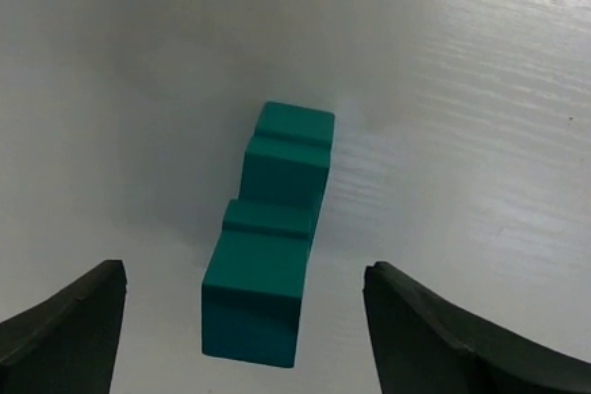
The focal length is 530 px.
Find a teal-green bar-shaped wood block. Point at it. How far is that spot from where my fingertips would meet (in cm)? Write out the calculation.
Where the fingertips would meet: at (244, 268), depth ≈ 14.9 cm
Teal-green bar-shaped wood block: at (254, 272), depth ≈ 13.6 cm
Ahead = object depth - fingertip depth = 13.6 - 14.9 = -1.3 cm
Right of the fingertips ≈ 0.3 cm
Down from the fingertips ≈ -0.1 cm
Distance = √(ahead² + right² + down²) = √((-1.3)² + 0.3² + (-0.1)²) = 1.3 cm
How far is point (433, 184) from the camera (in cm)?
19.0
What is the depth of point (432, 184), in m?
0.190
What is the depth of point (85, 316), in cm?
10.9
